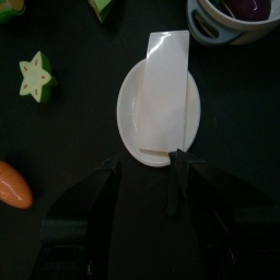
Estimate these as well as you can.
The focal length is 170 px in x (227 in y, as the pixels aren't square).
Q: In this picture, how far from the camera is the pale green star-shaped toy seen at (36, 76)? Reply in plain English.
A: From the lens, the pale green star-shaped toy seen at (36, 76) is about 8.1 inches away.
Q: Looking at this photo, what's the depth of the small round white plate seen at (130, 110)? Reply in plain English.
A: In this image, the depth of the small round white plate seen at (130, 110) is roughly 7.7 inches.
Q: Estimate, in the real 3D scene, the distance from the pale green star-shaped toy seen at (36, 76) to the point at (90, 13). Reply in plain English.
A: distance from the pale green star-shaped toy seen at (36, 76) to the point at (90, 13) is roughly 3.5 inches
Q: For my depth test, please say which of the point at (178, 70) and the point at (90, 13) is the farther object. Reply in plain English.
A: Of the two, the point at (178, 70) and the point at (90, 13), the farther is the point at (90, 13).
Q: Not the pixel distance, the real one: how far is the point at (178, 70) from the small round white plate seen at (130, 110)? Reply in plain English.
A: The point at (178, 70) and the small round white plate seen at (130, 110) sit about 2.4 inches from each other.
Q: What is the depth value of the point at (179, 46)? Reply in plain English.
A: The point at (179, 46) lies at roughly 7.3 inches from the camera.
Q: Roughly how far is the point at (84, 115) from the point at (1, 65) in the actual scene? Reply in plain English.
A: A string stretched from the point at (84, 115) to the point at (1, 65) would measure 5.7 inches.
